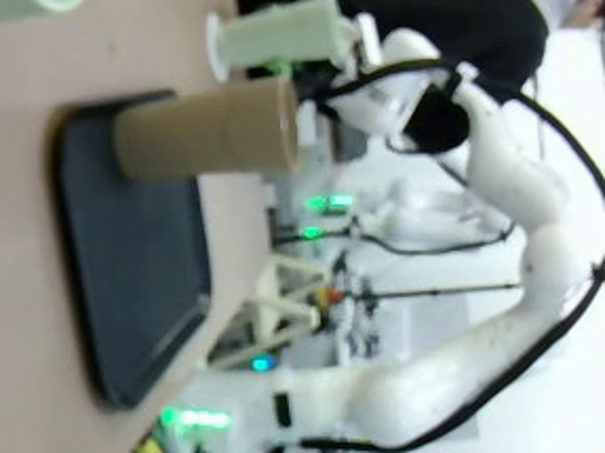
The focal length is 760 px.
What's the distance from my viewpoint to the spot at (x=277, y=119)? It's roughly 22.1 inches from the lens.
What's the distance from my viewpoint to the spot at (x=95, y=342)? It's roughly 22.6 inches from the lens.
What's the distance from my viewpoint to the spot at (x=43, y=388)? It's roughly 20.4 inches from the lens.
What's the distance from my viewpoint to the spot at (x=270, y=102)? It's roughly 22.4 inches from the lens.
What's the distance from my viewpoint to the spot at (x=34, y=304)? It's roughly 20.4 inches from the lens.
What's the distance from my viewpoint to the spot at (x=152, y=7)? It's roughly 32.7 inches from the lens.
